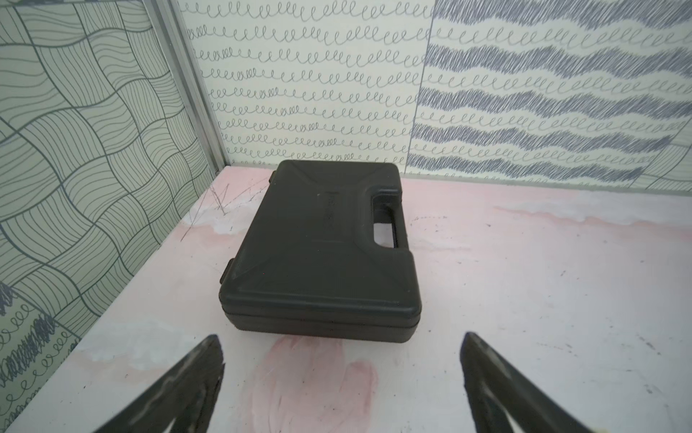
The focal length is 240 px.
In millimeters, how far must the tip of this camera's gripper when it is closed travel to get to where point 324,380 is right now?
162

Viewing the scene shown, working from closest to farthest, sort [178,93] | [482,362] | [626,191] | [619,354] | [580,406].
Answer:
[482,362], [580,406], [619,354], [178,93], [626,191]

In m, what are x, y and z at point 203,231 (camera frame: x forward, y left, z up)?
(0.359, 0.204, -0.029)

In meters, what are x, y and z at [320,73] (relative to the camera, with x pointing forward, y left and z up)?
(0.401, 0.034, 0.212)

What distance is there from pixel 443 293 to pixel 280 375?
19.5cm

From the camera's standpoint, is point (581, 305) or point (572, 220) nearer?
point (581, 305)

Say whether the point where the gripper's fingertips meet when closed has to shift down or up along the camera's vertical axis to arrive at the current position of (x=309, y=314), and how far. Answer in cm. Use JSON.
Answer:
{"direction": "down", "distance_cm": 3.5}

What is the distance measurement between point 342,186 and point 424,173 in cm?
23.5

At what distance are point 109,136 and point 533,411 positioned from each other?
0.448m

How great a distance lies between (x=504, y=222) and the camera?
37.0 centimetres

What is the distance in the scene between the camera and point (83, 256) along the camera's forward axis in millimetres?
290

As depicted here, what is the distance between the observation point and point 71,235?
276mm

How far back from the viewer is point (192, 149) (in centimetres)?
46.1

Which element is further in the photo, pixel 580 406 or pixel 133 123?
pixel 133 123

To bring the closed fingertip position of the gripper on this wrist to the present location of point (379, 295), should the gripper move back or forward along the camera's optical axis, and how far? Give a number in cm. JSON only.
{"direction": "forward", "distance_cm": 11.8}

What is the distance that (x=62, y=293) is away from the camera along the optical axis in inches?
10.68

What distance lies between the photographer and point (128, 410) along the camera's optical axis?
63mm

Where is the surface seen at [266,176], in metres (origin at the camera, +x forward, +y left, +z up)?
(0.459, 0.142, 0.059)

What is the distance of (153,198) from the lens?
0.382 meters

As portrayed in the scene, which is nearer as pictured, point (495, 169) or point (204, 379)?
point (204, 379)

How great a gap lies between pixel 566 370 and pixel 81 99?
1.888 ft

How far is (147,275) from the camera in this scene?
30.7cm

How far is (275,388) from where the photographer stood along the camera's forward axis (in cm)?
22.1

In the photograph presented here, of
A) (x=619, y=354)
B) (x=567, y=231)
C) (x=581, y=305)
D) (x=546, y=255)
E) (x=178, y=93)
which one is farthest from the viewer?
(x=178, y=93)

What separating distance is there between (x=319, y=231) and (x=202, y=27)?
1.214ft

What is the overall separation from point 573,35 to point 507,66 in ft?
0.263

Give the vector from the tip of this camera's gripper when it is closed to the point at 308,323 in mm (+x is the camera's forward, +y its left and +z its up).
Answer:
(127, 30, -46)
